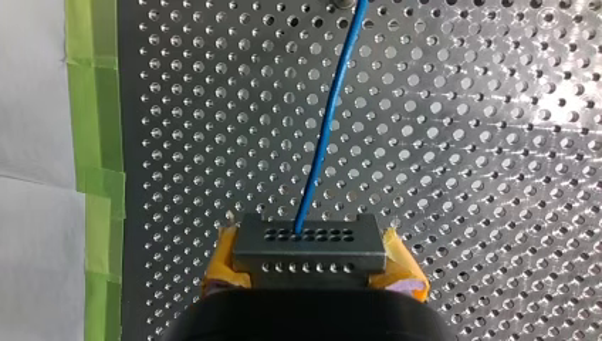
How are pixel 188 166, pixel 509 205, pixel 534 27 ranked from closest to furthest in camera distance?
pixel 534 27
pixel 509 205
pixel 188 166

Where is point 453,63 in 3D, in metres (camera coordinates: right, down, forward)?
(0.117, -0.092, 0.332)

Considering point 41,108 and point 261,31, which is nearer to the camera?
point 261,31

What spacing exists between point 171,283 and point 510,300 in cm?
31.1

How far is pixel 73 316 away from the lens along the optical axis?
45.1 centimetres

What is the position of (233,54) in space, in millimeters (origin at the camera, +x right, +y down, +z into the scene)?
(-58, -108, 361)

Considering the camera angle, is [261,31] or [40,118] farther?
[40,118]

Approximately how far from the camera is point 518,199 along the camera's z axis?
0.348 metres

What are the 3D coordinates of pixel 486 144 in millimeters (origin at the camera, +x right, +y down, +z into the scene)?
(146, -30, 342)

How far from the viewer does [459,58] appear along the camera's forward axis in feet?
1.086

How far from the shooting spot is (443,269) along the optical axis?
37.1 centimetres

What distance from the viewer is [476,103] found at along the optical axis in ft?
1.103

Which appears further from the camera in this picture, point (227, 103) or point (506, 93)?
point (227, 103)

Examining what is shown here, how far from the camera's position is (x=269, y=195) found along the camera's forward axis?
382mm

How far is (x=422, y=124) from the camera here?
34.6cm

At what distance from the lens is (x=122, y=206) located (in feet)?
1.343

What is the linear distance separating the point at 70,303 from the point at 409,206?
360mm

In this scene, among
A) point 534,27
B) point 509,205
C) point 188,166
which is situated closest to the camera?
point 534,27

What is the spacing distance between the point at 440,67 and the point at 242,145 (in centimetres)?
17.6

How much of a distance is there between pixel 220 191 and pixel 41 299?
0.245 meters

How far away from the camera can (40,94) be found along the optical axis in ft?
1.306

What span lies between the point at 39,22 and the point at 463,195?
1.314ft

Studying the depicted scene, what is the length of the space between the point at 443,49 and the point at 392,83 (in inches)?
1.78
